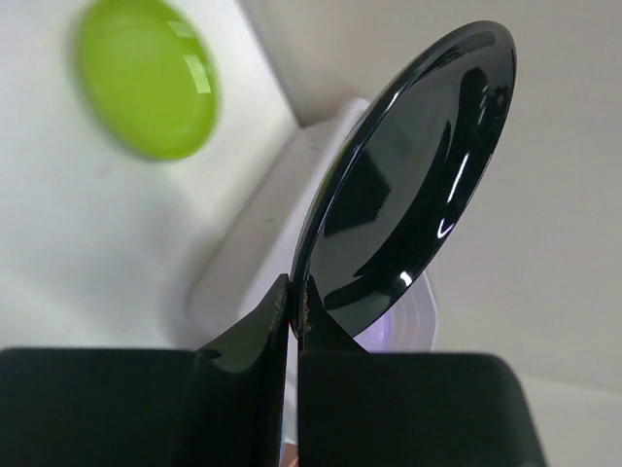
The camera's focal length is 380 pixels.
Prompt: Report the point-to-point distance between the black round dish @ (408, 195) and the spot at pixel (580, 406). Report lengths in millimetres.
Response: ~975 millimeters

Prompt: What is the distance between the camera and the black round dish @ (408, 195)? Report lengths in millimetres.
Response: ~196 millimeters

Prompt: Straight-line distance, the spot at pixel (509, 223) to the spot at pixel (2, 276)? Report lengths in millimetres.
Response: ~646 millimeters

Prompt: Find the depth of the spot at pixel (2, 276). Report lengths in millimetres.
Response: ~270 millimeters

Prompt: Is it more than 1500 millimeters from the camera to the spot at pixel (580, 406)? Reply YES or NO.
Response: NO

